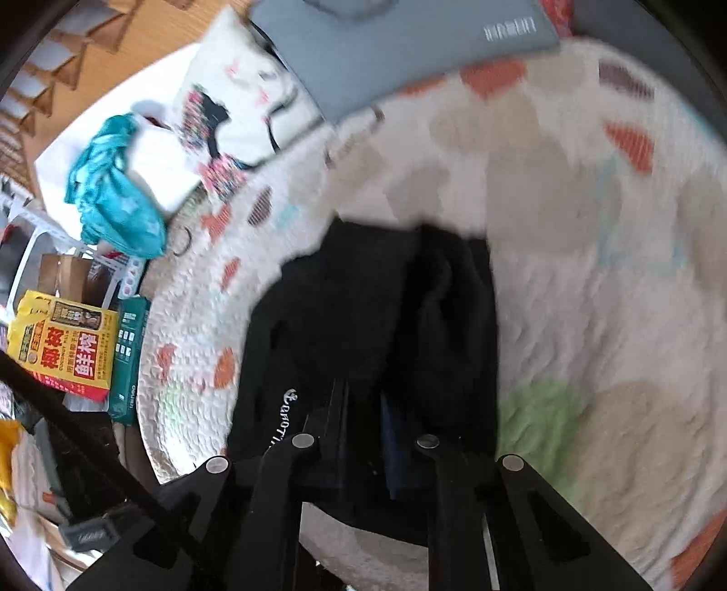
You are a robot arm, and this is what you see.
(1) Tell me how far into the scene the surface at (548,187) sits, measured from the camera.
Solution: about 14.2 centimetres
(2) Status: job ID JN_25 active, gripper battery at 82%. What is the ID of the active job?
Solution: The active job ID is JN_25.
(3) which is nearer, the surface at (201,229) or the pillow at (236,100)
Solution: the pillow at (236,100)
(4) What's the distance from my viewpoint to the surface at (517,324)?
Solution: about 13.4 centimetres
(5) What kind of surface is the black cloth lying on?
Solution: A patterned fabric cover
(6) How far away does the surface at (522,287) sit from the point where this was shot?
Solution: about 13.8 centimetres
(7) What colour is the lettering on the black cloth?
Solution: White
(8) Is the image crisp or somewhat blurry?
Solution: Somewhat blurry
